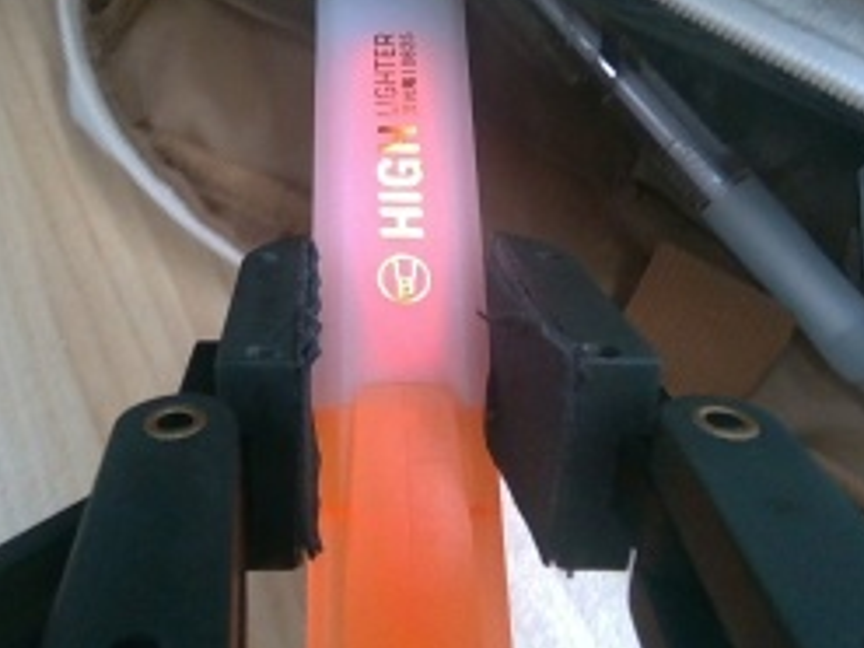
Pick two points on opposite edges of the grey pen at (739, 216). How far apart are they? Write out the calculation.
Real size: about 1.2 cm
Edge pixels: (717, 237), (769, 190)
Size in the image = sqrt((769 - 717)^2 + (237 - 190)^2) = 70 px
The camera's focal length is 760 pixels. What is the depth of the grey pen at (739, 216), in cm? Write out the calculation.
Depth = focal length * real size / size in the image = 760 * 1.2 / 70 = 13.0 cm
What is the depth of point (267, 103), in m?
0.15
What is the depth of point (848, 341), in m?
0.13
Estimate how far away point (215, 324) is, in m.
0.15
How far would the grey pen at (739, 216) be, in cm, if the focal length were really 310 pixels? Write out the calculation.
Depth = focal length * real size / size in the image = 310 * 1.2 / 70 = 5.3 cm
